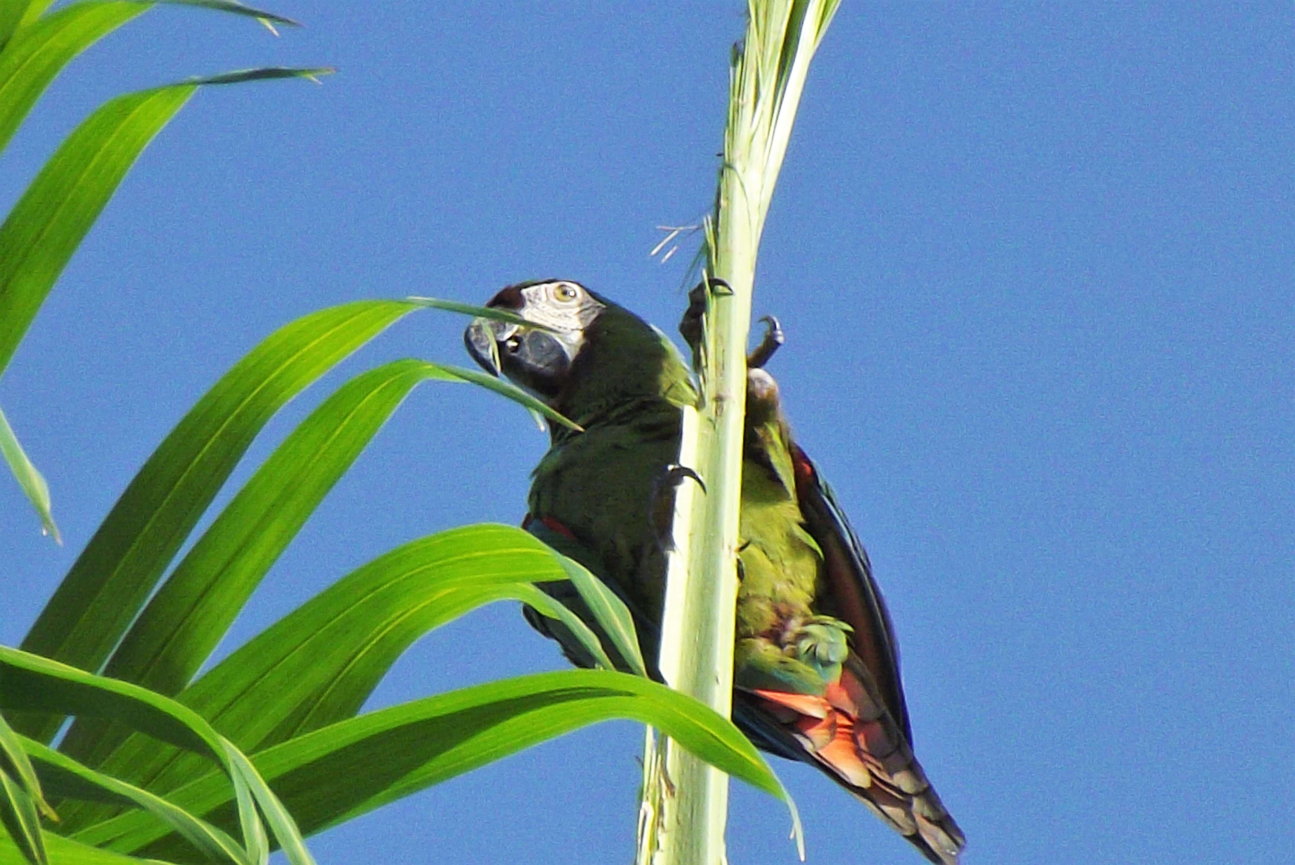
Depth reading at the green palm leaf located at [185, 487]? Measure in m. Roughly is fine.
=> 1.4 metres
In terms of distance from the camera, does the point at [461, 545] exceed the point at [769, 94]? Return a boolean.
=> false
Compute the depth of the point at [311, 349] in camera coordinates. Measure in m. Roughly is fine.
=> 1.4 metres
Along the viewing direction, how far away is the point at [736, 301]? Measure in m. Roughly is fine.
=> 1.5 metres
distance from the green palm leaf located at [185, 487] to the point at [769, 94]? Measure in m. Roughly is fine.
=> 0.5 metres
